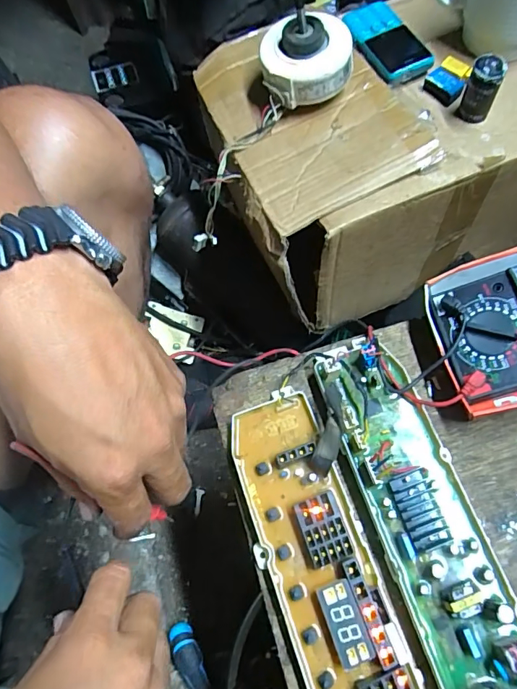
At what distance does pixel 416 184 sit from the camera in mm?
412

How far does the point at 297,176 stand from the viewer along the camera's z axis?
437 mm

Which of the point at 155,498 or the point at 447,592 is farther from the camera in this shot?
the point at 447,592

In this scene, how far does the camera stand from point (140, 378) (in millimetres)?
239

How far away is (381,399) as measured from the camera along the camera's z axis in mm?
372

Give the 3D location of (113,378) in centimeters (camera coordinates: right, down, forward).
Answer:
(-6.8, 1.7, 22.8)

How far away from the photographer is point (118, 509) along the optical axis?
9.50 inches

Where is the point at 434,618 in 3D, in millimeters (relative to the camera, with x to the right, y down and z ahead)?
(124, 191, 305)

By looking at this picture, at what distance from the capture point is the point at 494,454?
0.361 meters

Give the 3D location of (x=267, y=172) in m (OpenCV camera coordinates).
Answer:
(0.011, -0.168, 0.449)

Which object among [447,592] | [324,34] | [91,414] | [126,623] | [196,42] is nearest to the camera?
[91,414]

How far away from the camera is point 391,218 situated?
0.424 m

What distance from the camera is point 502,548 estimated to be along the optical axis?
33.2 centimetres

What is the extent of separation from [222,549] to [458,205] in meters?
0.545

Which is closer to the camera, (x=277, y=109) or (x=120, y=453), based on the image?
(x=120, y=453)

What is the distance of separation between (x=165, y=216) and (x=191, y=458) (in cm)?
35.9

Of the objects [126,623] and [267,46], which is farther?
[267,46]

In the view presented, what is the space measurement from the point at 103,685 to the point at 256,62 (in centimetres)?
54.7

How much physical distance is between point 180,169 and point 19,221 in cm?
57.5

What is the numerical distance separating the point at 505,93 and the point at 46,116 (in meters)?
0.418

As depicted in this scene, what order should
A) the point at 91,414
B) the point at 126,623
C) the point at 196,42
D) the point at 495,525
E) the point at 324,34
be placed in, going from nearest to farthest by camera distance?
the point at 91,414 < the point at 126,623 < the point at 495,525 < the point at 324,34 < the point at 196,42

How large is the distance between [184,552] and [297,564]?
372 millimetres

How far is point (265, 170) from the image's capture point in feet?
1.476
